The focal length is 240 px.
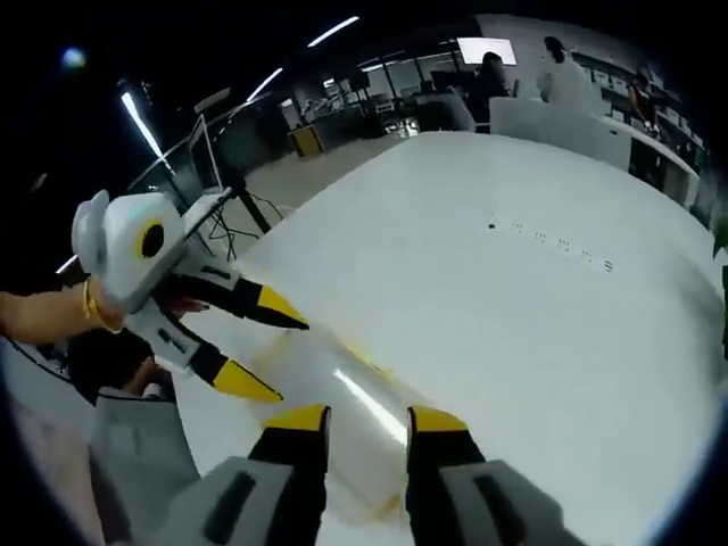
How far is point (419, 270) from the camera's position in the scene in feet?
1.071

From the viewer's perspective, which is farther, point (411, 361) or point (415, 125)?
point (415, 125)

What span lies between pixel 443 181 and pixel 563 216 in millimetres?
278

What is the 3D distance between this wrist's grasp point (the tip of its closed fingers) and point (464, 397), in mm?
119

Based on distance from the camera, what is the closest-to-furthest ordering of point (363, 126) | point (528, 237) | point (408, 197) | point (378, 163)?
point (528, 237)
point (408, 197)
point (378, 163)
point (363, 126)

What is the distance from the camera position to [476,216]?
1.201 ft

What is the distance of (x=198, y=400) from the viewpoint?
29.2cm

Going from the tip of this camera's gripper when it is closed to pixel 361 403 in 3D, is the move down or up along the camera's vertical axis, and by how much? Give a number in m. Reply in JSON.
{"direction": "down", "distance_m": 0.059}

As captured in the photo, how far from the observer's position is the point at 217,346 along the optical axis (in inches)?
14.15

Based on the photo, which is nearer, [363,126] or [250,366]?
[250,366]

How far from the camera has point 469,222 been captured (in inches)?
14.28

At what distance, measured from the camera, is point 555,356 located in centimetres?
18.5

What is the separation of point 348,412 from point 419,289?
17.3 centimetres

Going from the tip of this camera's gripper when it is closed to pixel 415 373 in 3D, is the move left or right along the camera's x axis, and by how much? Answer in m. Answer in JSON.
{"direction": "right", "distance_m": 0.041}

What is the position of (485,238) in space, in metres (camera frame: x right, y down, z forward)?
(0.183, -0.083, 0.327)

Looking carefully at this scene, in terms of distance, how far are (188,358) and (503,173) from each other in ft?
2.095

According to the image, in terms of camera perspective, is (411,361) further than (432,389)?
Yes

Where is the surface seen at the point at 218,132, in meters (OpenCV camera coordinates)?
(-3.198, -3.506, 3.641)

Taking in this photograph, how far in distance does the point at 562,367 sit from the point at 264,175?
5625 mm

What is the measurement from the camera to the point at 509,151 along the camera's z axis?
52.9cm

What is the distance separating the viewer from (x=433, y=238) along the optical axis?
0.361 metres

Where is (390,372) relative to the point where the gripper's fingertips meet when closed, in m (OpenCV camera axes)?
(0.016, 0.030, 0.116)

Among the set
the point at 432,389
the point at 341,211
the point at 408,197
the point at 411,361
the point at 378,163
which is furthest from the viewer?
the point at 378,163

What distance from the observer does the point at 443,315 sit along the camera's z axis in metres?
0.268

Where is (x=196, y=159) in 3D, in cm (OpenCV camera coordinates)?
(-57.4, -45.2, 57.0)

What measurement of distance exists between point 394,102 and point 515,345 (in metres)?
5.121

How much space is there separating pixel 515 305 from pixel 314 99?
5.558 meters
